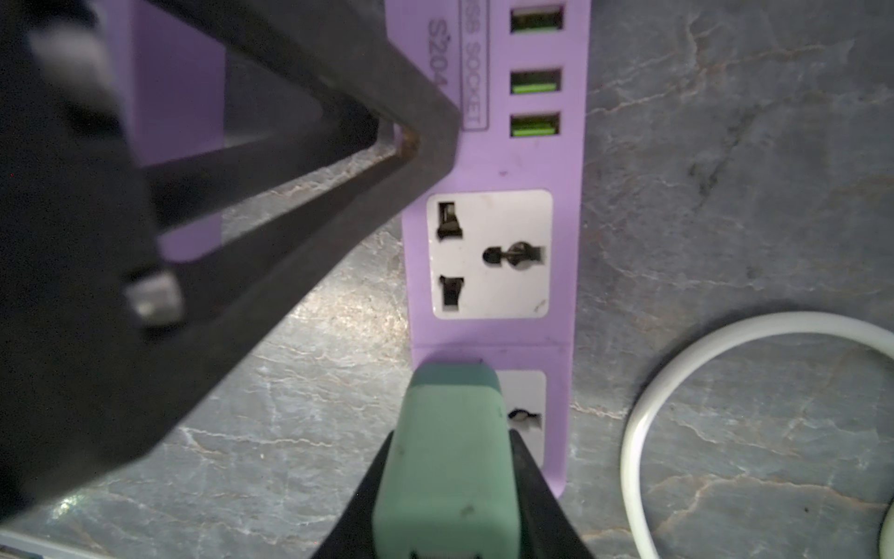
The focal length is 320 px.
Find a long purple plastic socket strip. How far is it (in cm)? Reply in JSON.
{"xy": [498, 169], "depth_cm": 8.2}
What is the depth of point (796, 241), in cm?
11.1
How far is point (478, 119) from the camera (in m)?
0.08
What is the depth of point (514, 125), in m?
0.08
